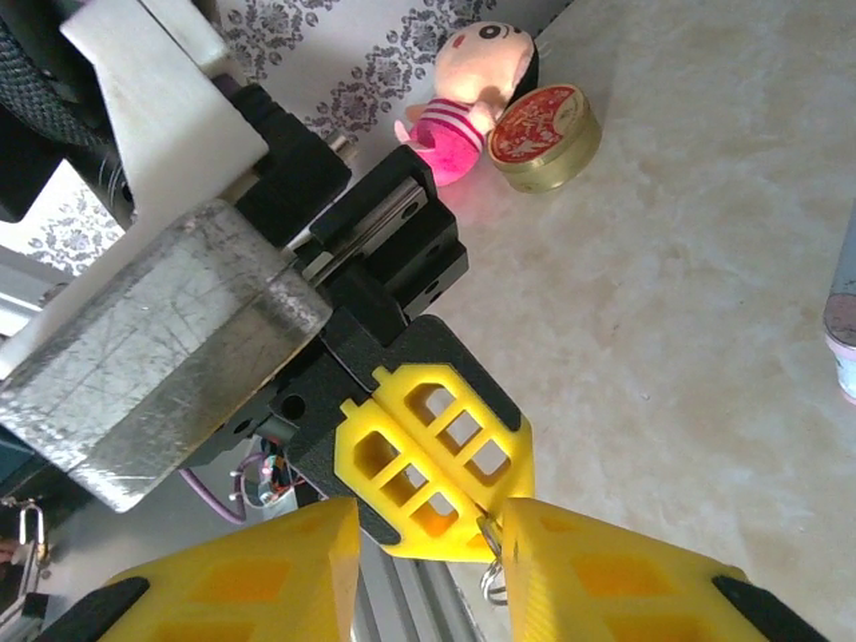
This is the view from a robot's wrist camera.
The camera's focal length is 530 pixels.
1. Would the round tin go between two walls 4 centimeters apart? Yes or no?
No
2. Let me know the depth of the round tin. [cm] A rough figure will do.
Roughly 46 centimeters from the viewpoint.
